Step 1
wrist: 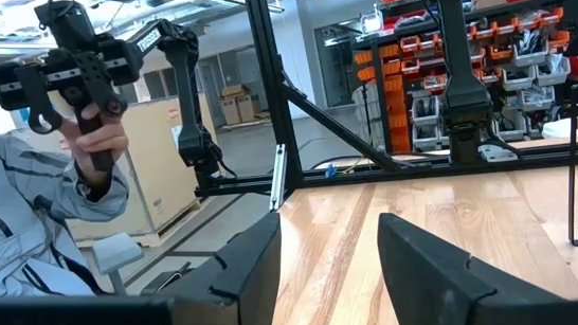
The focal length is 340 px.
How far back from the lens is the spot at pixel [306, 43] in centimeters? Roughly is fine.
470 cm
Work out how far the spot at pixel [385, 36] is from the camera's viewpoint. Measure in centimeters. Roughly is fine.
251 cm
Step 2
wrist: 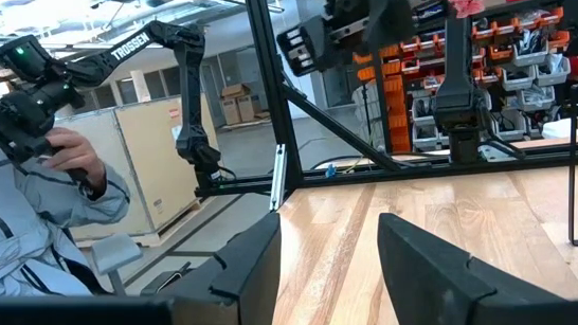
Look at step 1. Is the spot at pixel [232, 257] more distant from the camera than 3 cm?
Yes
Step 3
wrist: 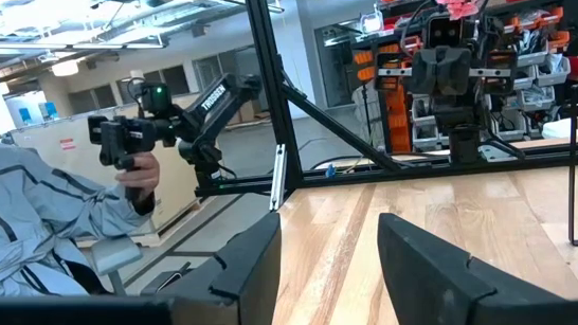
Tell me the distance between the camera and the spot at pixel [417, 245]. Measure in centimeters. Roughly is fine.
8 cm
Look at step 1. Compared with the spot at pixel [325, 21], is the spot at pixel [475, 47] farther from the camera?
No
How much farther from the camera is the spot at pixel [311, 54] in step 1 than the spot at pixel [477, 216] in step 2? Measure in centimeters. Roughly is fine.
424 cm
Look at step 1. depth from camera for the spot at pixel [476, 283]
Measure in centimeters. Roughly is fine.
6 cm
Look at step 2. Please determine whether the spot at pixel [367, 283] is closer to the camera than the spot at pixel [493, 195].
Yes
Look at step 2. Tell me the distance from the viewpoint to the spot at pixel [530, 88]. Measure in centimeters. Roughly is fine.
185 cm
